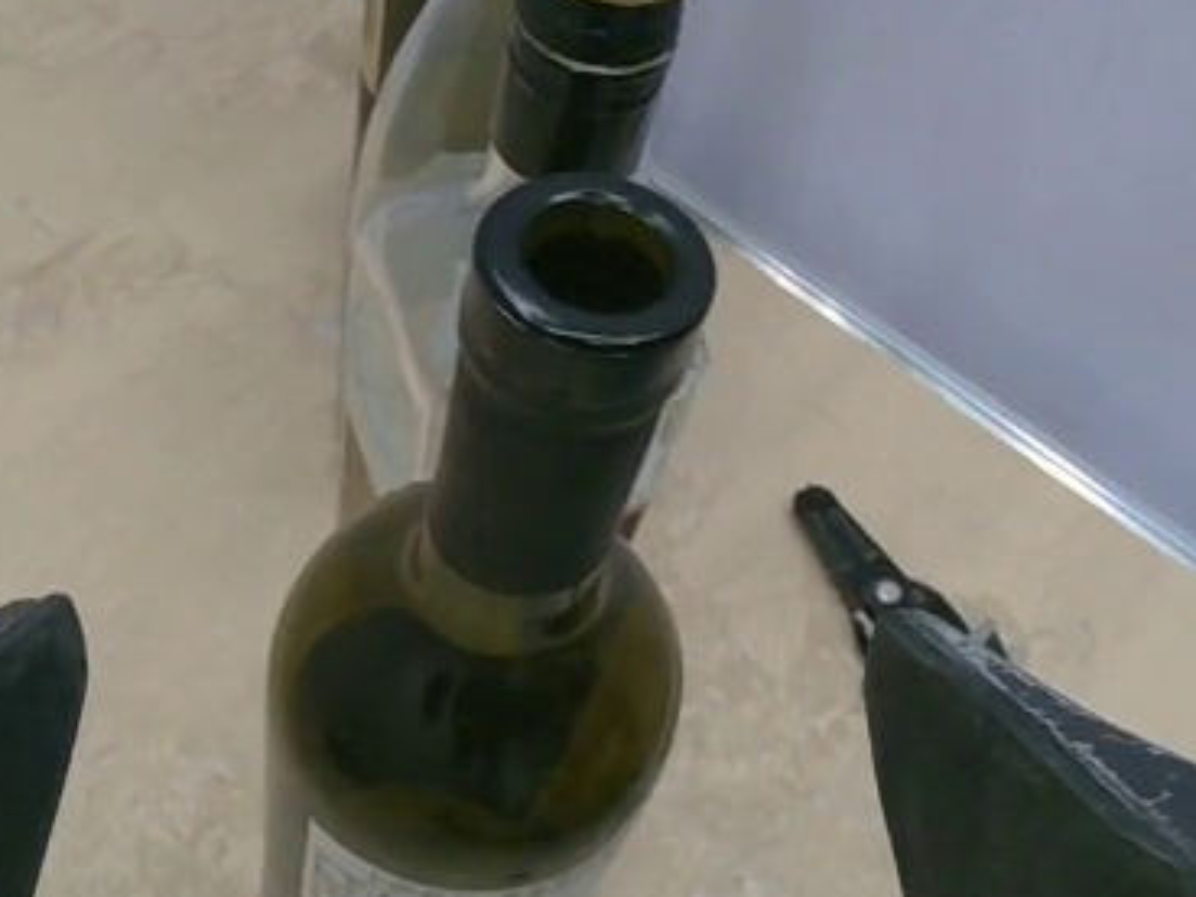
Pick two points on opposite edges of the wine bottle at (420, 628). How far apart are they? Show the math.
True span ≈ 6.9 cm
Edges: (280, 617), (678, 650)
Span in pixels = √((678 - 280)² + (650 - 617)²) = 399 px
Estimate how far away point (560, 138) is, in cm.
25.0
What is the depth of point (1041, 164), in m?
0.544
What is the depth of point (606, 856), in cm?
24.8
